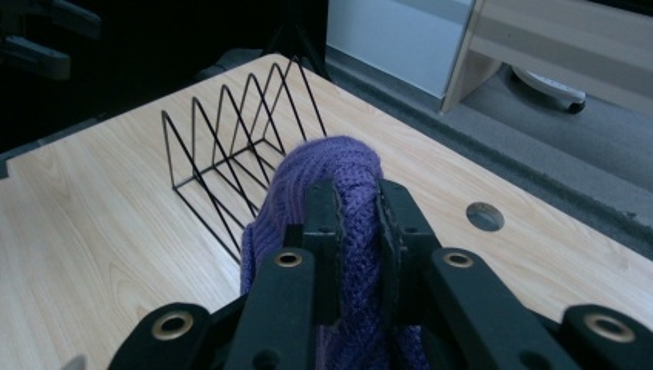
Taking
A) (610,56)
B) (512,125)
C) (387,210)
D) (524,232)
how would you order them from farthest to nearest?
(512,125) → (610,56) → (524,232) → (387,210)

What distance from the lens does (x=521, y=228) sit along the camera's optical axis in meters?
0.432

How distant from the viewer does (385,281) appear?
0.085 m

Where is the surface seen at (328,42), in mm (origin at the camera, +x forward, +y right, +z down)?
(1846, 16, -785)

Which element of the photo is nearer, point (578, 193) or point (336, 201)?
point (336, 201)

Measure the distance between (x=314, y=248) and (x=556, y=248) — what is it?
0.449 meters

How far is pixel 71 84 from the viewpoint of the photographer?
1.322 meters

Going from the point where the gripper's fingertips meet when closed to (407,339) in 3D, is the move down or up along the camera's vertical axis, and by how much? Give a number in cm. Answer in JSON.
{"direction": "down", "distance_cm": 3.3}

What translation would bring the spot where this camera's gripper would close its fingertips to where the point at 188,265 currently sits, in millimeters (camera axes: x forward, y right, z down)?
(274, -168, 88)

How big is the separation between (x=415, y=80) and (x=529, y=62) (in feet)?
1.612

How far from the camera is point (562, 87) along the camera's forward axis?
5.185 ft

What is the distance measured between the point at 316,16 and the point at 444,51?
642 millimetres

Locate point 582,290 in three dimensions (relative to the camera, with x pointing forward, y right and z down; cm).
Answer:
(37.6, 29.1, 12.0)

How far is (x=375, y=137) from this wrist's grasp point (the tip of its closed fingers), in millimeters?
451

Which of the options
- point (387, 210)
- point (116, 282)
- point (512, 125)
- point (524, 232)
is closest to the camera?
point (387, 210)

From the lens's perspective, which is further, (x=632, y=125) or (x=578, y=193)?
(x=632, y=125)

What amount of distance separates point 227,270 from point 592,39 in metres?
1.342

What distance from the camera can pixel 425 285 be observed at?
0.072 m

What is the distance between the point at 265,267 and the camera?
6.6cm

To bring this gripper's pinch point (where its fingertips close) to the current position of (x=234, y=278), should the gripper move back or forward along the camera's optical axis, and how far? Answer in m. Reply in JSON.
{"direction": "forward", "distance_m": 0.266}

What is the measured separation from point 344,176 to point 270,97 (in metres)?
0.543

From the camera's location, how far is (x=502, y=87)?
1771 mm

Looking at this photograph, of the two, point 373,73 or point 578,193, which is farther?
point 373,73

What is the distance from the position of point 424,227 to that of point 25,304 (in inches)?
17.78

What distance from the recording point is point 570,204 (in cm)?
126.8

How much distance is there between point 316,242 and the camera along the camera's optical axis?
76mm

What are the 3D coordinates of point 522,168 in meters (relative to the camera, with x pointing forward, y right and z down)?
(1.369, 0.809, -0.065)
